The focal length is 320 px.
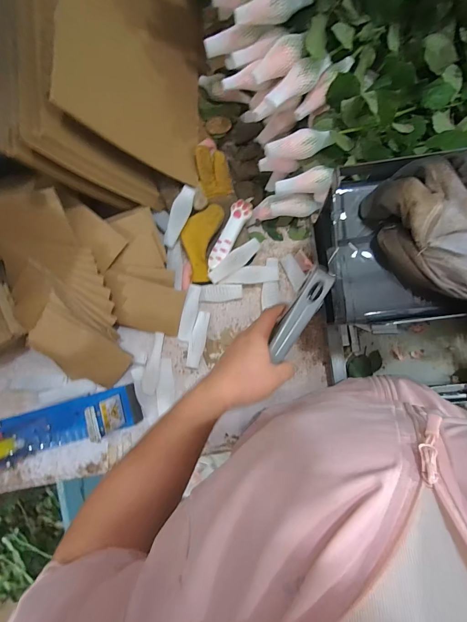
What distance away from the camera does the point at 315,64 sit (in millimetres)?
356

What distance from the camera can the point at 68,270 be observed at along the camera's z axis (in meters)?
0.44

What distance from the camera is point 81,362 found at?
1.607ft

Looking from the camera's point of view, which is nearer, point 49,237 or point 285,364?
point 285,364

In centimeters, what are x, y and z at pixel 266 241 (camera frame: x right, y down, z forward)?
(5.1, -10.8, 49.9)

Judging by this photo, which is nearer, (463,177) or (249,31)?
(463,177)

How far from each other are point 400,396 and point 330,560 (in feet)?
0.87

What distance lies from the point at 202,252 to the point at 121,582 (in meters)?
0.38

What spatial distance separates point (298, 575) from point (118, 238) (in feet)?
1.38

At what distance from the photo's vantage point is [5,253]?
0.45 m

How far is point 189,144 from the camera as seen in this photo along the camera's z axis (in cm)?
47.3

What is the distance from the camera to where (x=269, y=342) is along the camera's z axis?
1.153ft

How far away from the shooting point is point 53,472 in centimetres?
50.9

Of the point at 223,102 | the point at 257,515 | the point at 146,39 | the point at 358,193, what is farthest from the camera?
the point at 223,102

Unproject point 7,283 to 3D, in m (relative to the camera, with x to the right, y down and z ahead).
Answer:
(-0.341, -0.041, 0.485)

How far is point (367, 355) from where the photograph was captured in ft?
1.54

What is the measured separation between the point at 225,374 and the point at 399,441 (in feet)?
0.60

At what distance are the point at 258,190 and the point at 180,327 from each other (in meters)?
0.24

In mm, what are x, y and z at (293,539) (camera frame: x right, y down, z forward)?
(29, 112, 158)

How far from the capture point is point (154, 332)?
495 millimetres

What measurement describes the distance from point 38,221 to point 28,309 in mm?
126

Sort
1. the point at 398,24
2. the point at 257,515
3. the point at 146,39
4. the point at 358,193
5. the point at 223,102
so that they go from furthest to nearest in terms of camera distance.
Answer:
the point at 223,102
the point at 146,39
the point at 398,24
the point at 358,193
the point at 257,515

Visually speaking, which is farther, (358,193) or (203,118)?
(203,118)
